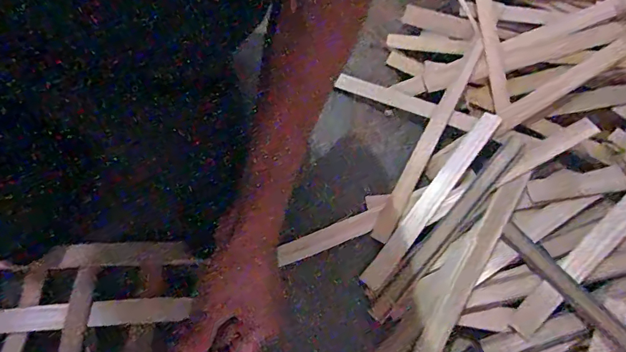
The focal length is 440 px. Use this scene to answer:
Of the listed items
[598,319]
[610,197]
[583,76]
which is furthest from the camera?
[583,76]

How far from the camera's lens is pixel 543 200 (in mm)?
436

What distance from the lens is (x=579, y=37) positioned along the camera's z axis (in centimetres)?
52.4

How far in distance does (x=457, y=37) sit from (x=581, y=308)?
326 mm

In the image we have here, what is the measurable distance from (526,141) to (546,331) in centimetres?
19.0

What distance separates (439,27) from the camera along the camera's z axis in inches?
21.52

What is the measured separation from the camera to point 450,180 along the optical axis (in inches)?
18.21

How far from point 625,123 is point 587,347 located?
0.24m

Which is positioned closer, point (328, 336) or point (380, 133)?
point (328, 336)

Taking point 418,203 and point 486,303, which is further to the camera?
point 418,203

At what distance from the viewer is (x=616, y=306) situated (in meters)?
0.37

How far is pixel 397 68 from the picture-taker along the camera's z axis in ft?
1.73

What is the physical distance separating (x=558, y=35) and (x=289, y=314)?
1.486ft

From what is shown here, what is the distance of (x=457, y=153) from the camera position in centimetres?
47.4

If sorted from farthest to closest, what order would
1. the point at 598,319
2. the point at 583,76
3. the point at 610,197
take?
the point at 583,76, the point at 610,197, the point at 598,319

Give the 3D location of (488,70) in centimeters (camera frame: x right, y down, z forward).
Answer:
(20.0, -12.0, 50.6)

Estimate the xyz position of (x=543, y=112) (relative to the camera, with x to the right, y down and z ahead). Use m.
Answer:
(0.256, -0.071, 0.492)

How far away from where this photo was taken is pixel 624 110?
47.0 cm

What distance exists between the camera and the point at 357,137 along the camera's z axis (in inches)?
18.81

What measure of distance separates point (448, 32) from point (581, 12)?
16.1 centimetres

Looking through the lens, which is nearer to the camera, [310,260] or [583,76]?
[310,260]

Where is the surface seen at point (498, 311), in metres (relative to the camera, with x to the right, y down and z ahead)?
(0.165, 0.121, 0.394)

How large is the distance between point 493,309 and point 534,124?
209 mm
